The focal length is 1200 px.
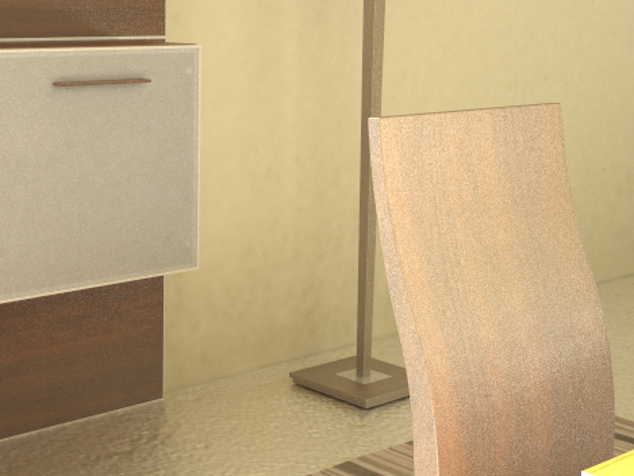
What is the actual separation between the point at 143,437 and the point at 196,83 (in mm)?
953

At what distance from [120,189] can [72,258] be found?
204 mm

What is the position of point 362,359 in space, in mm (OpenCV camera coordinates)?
(133, 358, 3634)

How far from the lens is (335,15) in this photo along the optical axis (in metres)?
3.79

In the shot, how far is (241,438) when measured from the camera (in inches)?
126

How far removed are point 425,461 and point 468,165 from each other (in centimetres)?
36

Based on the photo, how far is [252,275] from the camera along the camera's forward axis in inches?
146

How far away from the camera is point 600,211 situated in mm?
5039

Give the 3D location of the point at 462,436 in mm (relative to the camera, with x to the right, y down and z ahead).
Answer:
(163, 223, 1405)

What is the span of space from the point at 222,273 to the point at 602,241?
80.9 inches

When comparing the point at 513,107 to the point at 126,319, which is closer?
the point at 513,107

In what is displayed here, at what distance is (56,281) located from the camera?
2730 millimetres

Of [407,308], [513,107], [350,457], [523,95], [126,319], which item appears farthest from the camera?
[523,95]

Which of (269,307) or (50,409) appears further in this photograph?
(269,307)

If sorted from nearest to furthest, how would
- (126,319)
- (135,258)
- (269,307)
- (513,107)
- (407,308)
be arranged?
(407,308), (513,107), (135,258), (126,319), (269,307)

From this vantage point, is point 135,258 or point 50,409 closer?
point 135,258

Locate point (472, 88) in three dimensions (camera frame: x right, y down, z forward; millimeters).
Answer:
(549, -533, 4328)

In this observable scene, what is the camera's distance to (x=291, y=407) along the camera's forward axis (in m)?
3.45

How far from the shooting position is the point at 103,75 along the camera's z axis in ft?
8.96

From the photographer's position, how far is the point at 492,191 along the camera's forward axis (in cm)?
151

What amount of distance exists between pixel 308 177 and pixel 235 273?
404 mm

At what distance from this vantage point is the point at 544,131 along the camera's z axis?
5.22 ft

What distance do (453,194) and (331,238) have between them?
8.13 ft
